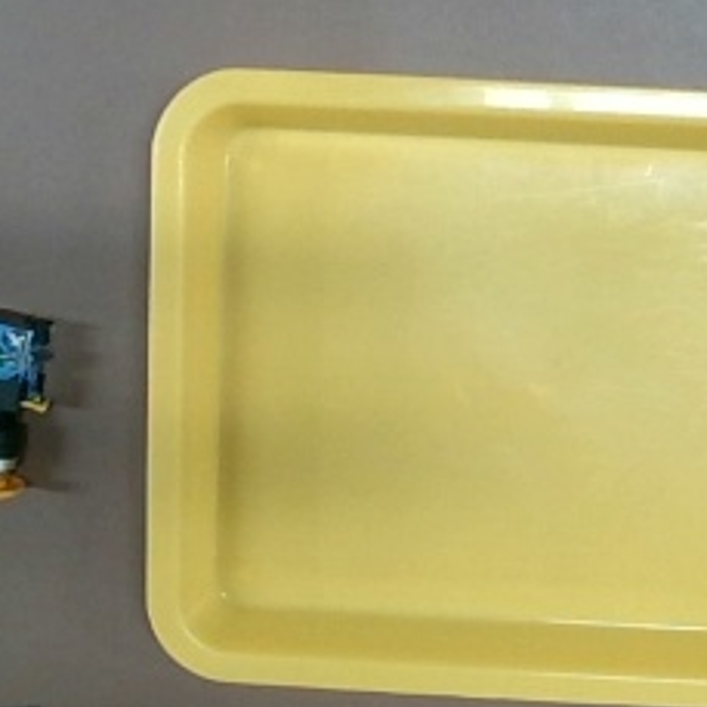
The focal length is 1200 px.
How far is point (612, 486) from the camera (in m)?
0.532
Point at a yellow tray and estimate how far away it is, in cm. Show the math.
Location: (544, 384)
Edge pixels: (528, 695), (561, 87)
Apparent size = √((561 − 528)² + (695 − 87)²) = 609 px
Actual size ≈ 26.1 cm
Depth = focal length × actual size / apparent size = 1200 × 26.1 / 609 = 51.4 cm
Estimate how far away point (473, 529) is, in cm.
53.6
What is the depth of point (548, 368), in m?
0.526
